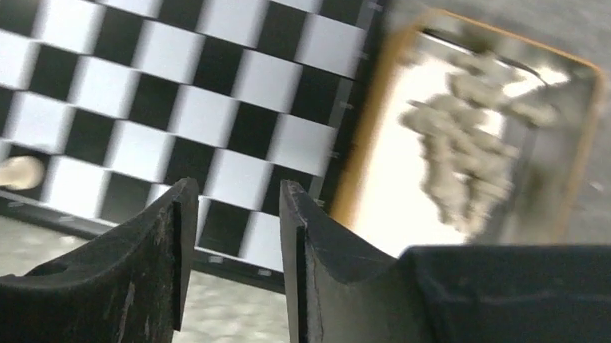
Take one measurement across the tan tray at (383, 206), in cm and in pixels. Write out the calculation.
Physical size ≈ 12.7 cm
Opposite edges: (362, 114), (578, 184)
Size in the image = √((578 − 362)² + (184 − 114)²) = 227 px
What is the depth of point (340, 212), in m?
0.265
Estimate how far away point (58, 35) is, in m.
0.264
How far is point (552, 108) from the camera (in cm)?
28.1
